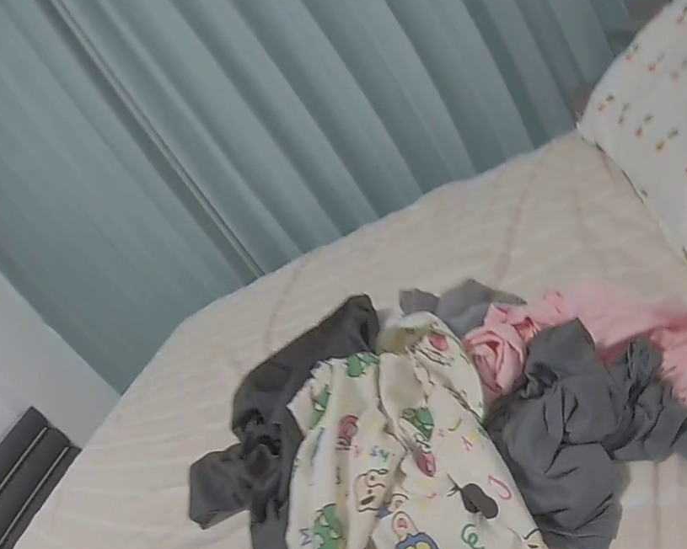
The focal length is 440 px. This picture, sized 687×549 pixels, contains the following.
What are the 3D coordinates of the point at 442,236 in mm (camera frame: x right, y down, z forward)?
(203, -83, 902)

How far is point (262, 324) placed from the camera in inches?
43.51

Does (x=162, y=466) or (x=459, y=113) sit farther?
(x=459, y=113)

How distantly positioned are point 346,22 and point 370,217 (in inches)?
26.29

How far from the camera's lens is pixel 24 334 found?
2.395 m

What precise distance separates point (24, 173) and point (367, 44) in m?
1.789

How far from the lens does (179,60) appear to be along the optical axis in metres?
1.510

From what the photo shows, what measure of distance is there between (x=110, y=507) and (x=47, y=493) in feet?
6.626

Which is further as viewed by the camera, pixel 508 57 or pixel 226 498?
pixel 508 57

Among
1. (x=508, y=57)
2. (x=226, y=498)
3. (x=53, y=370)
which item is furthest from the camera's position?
(x=53, y=370)

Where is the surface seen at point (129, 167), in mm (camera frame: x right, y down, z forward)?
(-907, -483, 1790)

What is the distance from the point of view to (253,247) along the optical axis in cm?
183.7

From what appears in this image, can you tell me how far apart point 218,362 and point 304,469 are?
2.402 ft

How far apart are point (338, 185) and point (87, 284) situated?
1.582 meters

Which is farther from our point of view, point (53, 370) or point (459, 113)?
point (53, 370)

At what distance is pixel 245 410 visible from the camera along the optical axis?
0.487m

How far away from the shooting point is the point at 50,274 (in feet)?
7.530

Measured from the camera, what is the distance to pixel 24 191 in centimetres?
202.8

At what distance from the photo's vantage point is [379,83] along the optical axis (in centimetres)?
138.7

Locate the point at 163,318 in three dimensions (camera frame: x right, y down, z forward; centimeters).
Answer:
(-95.9, 20.9, 223.0)

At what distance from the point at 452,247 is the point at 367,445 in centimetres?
53.5

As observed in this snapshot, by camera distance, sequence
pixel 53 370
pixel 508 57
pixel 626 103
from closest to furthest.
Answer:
pixel 626 103 → pixel 508 57 → pixel 53 370

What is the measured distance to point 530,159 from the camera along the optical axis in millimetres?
1014
